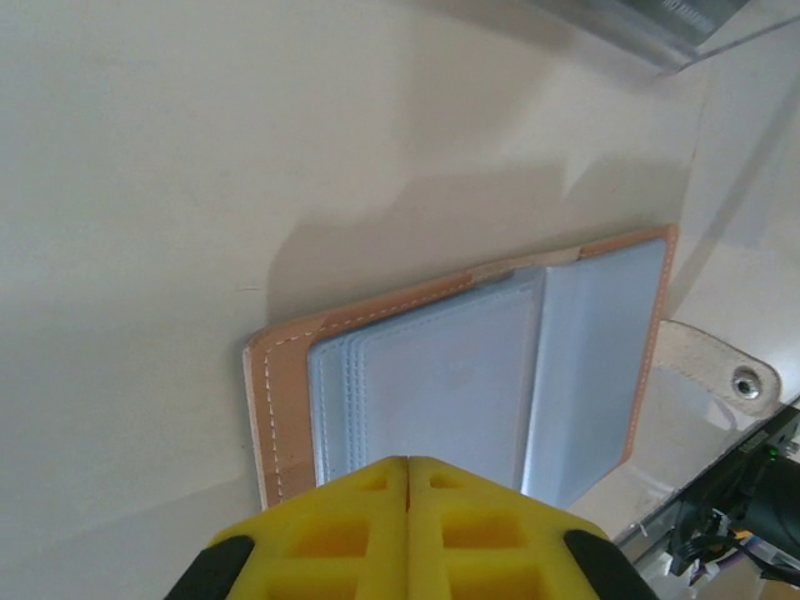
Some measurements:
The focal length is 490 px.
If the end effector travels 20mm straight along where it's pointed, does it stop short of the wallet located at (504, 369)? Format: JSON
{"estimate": true}
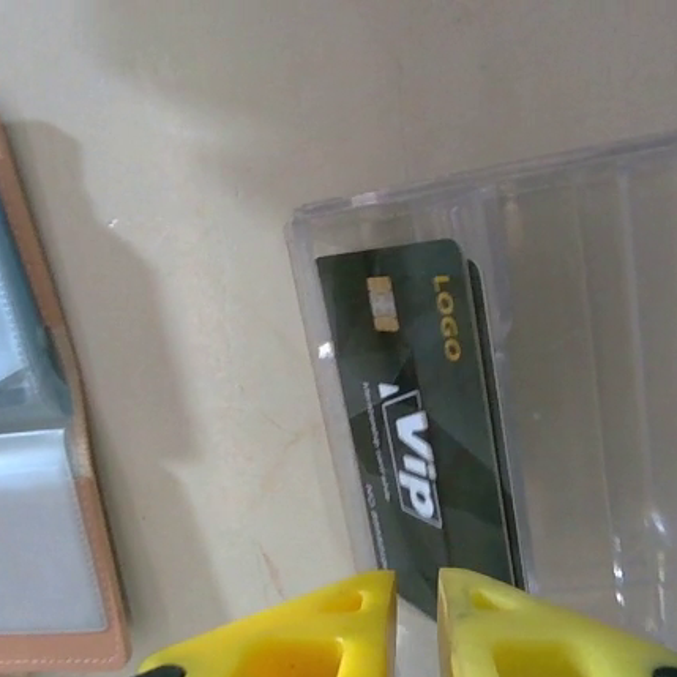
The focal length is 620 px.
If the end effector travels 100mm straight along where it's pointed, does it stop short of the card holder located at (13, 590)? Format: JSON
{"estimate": false}
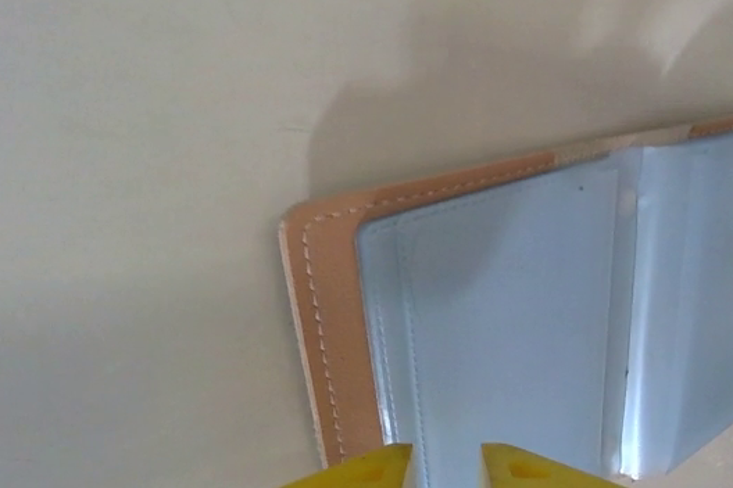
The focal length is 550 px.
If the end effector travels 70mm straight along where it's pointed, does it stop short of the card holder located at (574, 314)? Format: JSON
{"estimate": false}
